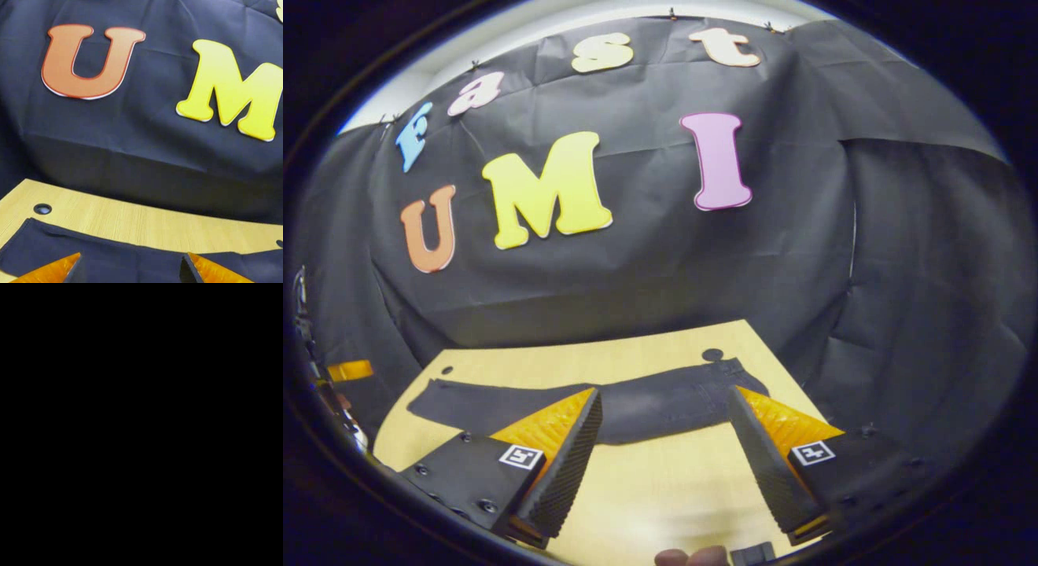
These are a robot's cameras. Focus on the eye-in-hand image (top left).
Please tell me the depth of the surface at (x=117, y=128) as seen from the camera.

62.7 centimeters

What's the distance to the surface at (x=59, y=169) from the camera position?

65.6 centimeters

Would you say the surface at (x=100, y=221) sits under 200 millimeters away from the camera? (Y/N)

N

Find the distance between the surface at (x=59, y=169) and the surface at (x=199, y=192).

49.4 centimeters

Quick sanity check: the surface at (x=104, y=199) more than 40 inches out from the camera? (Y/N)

N

